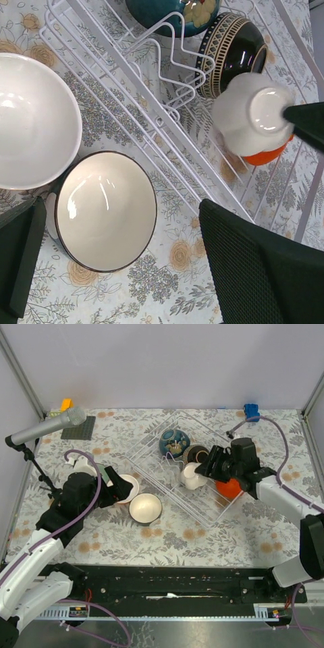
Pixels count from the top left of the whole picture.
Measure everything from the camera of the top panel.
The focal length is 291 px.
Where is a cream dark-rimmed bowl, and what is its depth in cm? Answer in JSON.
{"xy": [107, 211], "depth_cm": 34.2}
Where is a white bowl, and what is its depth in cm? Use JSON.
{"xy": [9, 118], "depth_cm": 28.4}
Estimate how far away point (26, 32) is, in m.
0.315
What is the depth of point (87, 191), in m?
0.324
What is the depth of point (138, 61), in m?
0.398
